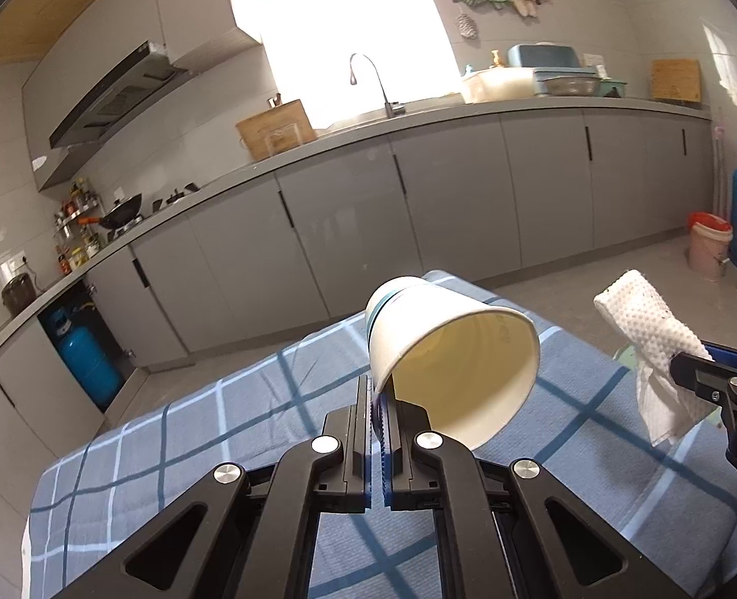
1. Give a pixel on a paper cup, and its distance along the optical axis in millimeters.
(450, 356), 151mm
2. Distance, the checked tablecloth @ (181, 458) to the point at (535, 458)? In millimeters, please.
The real-world distance between the checked tablecloth @ (181, 458) and the point at (535, 458) is approximately 382mm.
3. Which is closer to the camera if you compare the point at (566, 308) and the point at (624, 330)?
In the depth comparison of the point at (566, 308) and the point at (624, 330), the closer one is the point at (624, 330).
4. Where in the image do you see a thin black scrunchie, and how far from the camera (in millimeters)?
No thin black scrunchie in view, so I can't say.
